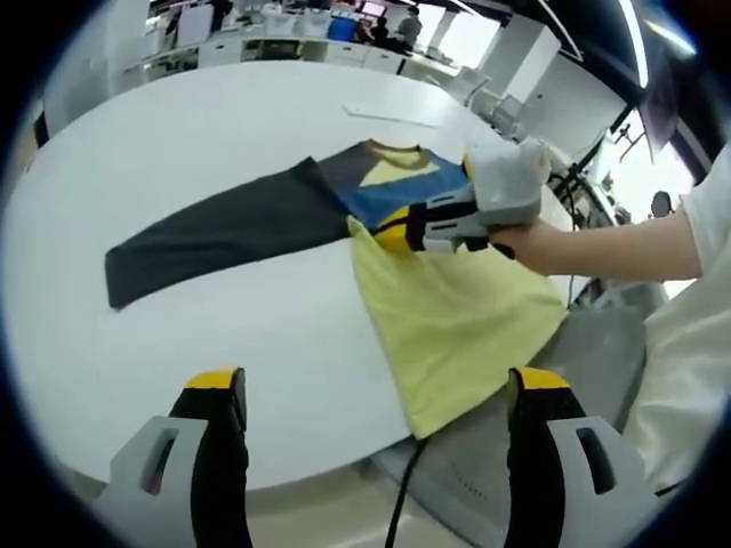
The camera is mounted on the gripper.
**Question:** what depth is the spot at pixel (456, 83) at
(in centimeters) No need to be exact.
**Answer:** 182

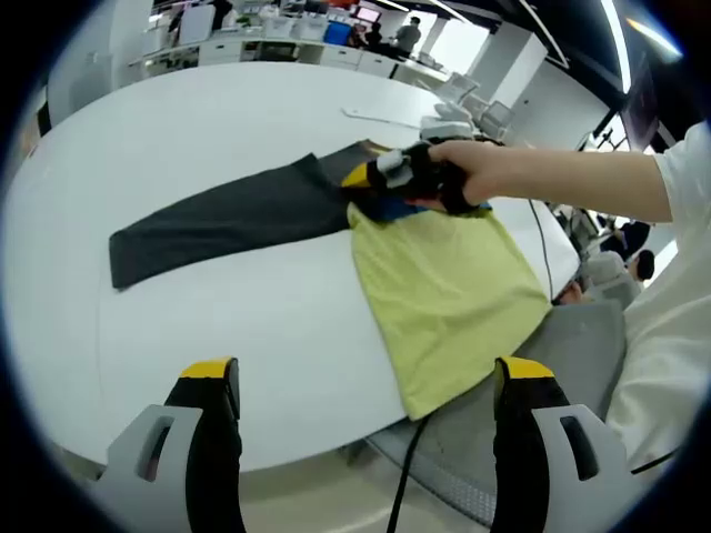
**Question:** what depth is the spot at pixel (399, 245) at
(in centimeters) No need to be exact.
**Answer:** 30

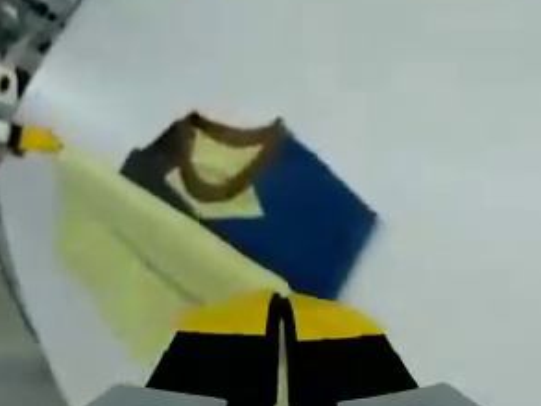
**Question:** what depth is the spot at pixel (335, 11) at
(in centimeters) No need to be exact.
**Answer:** 32

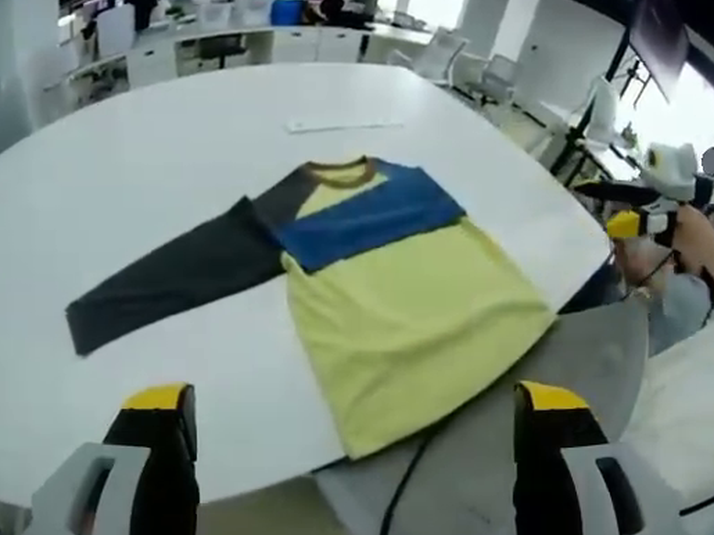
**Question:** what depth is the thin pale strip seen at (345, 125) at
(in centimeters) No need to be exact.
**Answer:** 64

